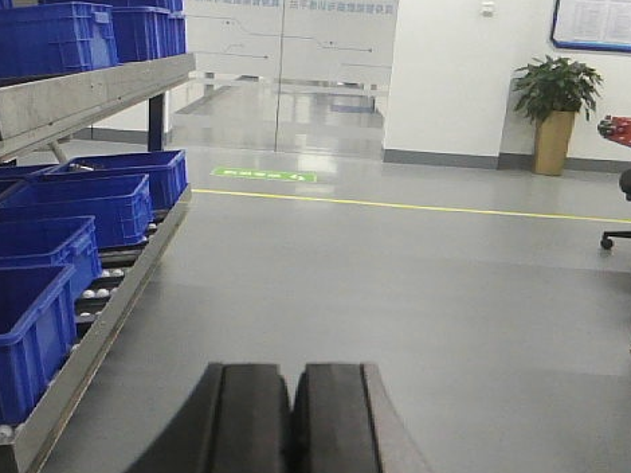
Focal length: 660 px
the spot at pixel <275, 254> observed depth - 3.194 metres
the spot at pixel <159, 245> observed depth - 2.182 metres
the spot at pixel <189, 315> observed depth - 2.463 metres
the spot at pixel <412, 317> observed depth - 2.606 metres
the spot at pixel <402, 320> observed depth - 2.569 metres
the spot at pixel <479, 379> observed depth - 2.180 metres
